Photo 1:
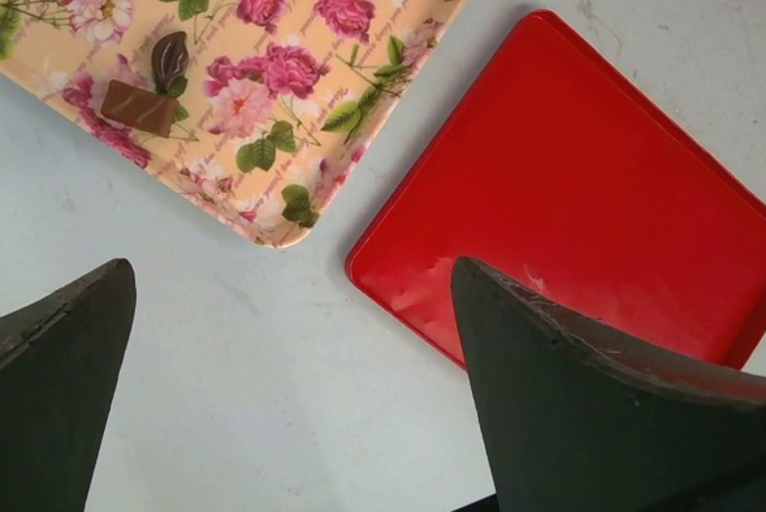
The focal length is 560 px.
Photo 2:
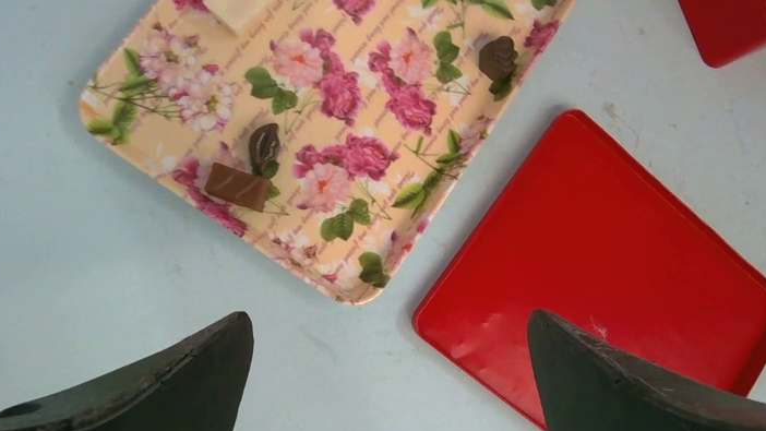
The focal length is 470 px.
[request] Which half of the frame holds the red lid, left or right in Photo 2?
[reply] right
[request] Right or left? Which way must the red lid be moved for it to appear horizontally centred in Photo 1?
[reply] left
